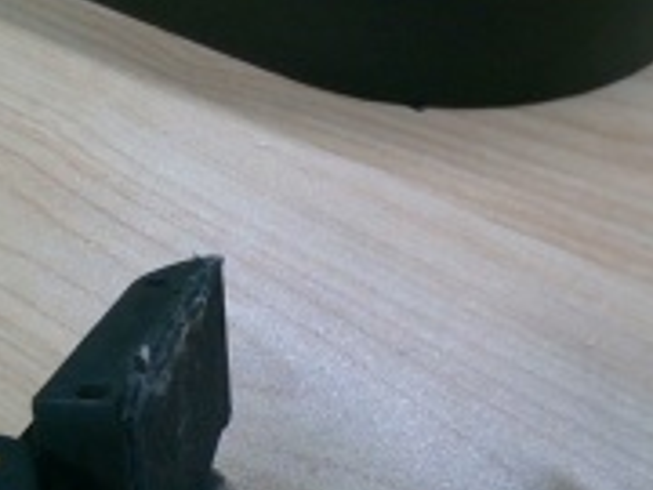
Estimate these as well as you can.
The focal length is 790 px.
distance between the point at x=30, y=168 and the tray at x=342, y=1 (inches): 2.6
depth reading for the tray at x=342, y=1 (inches): 5.7
the point at x=487, y=455 distance from viewpoint (inches): 4.5
the point at x=30, y=168 vs the point at x=165, y=441 depth delta (inches): 3.0
depth reading for the point at x=328, y=143 (inches): 6.1
deeper object, the point at x=244, y=245 vs the point at x=179, y=70: point at x=179, y=70
